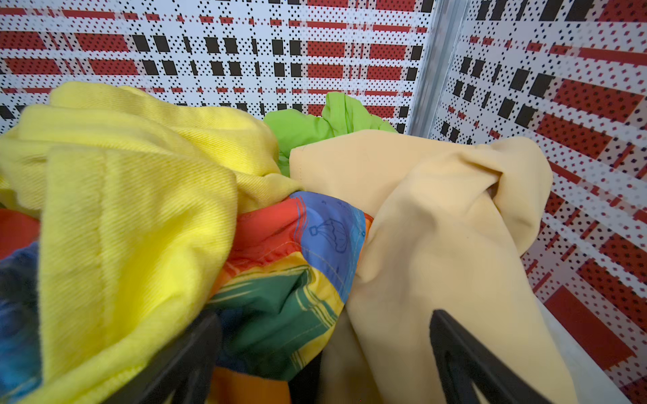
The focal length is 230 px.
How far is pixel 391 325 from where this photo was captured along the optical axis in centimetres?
13.7

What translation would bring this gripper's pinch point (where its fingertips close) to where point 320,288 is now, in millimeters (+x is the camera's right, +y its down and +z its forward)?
(-2, -6, 25)

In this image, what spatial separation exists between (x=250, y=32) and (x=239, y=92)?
97 millimetres

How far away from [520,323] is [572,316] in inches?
8.78

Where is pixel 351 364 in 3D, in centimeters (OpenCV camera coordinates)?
(1.7, 10.7, 15.4)

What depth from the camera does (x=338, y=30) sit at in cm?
39.0

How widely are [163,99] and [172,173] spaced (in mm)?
446

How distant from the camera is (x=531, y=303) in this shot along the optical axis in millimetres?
119

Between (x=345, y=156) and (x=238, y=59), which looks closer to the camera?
(x=345, y=156)

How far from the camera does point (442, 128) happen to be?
43.5cm

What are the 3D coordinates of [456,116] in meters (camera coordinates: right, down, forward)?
(0.228, -0.132, 0.398)

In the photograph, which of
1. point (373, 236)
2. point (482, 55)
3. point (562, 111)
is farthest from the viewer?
point (482, 55)

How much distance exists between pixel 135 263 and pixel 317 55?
0.425m

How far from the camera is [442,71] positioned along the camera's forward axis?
0.407m

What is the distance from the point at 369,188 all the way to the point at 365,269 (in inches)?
3.77

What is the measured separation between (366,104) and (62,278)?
1.558ft

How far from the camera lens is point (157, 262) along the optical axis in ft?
0.262

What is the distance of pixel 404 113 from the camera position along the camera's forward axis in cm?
47.9

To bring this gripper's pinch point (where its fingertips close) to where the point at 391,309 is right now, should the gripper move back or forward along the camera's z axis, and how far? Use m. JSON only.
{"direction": "forward", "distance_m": 0.047}

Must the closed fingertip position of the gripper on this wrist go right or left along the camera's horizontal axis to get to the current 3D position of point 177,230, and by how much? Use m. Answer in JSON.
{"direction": "left", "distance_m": 0.055}

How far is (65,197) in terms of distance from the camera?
6.5cm

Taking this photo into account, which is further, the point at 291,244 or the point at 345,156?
the point at 345,156

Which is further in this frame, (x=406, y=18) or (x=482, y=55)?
(x=406, y=18)

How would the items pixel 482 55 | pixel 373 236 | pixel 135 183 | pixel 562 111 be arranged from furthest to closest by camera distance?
pixel 482 55, pixel 562 111, pixel 373 236, pixel 135 183

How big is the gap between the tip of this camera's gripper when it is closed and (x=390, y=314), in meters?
0.064

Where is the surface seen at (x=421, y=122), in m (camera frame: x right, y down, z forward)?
(0.193, -0.142, 0.461)

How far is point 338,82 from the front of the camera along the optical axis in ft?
1.438
